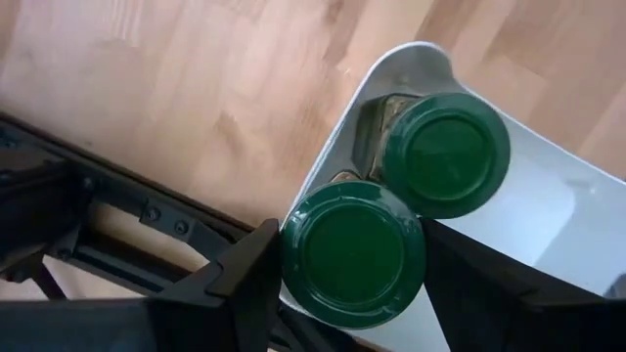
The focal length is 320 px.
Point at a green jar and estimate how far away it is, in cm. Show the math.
Position in the image: (354, 252)
Edge pixels: (353, 181), (353, 328)
Span in pixels = 328 - 181 = 147 px
Real span: about 4.2 cm
Distance from the camera = focal length * real span / span in pixels = 320 * 4.2 / 147 = 9.1 cm
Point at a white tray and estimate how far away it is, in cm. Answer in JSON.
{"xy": [549, 211], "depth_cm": 23.1}
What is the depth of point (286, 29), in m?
0.203
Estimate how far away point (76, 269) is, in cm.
24.1
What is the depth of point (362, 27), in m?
0.203
